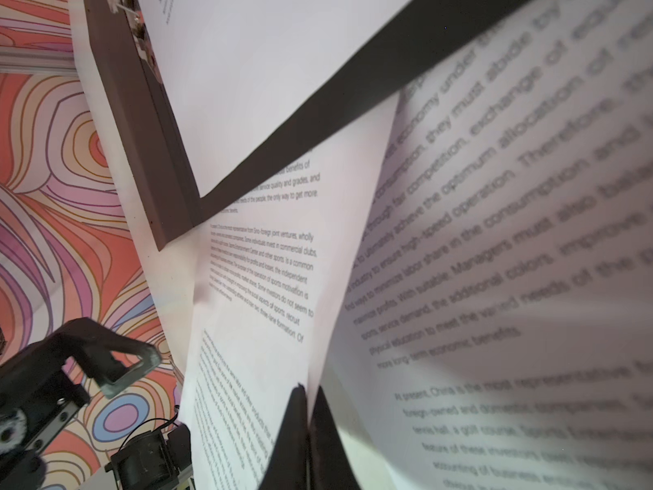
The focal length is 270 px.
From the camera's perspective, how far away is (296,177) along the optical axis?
0.357ft

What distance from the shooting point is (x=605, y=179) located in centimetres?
5.6

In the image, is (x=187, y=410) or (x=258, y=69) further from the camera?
(x=187, y=410)

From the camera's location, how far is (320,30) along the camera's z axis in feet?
0.279

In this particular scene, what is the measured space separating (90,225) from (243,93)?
0.751 m

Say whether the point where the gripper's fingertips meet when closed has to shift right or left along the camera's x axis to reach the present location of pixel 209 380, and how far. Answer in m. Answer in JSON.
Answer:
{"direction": "left", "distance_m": 0.078}

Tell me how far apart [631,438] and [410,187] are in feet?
0.233

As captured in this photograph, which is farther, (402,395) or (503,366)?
(402,395)

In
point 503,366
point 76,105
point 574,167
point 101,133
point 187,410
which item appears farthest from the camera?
point 76,105

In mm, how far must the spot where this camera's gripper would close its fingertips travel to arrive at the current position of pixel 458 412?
52

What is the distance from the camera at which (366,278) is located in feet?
0.347

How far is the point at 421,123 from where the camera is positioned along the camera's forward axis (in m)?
0.075

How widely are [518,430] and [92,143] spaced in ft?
2.942

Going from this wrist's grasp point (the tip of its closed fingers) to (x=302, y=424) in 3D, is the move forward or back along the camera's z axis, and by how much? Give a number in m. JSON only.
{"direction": "back", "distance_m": 0.020}

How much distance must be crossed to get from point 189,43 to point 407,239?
158 mm

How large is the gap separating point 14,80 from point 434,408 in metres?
0.952

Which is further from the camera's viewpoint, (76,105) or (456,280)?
(76,105)

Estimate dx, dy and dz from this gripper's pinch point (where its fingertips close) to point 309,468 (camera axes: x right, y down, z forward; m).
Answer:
(0.004, 0.003, -0.024)

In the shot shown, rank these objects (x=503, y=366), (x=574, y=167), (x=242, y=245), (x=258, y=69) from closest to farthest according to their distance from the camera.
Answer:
(x=574, y=167) < (x=503, y=366) < (x=258, y=69) < (x=242, y=245)

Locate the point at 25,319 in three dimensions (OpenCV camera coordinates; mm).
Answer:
(-673, 156, 557)

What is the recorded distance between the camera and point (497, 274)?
2.91 inches

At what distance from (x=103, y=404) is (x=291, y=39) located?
0.876 metres

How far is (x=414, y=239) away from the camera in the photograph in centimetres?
8.7

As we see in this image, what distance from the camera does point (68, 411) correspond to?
20.4 centimetres

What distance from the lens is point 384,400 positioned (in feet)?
0.396

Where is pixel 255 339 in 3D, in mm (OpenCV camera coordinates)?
(-40, 49, 148)

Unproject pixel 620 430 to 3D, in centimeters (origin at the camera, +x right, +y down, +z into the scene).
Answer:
(6.4, 3.8, 6.6)
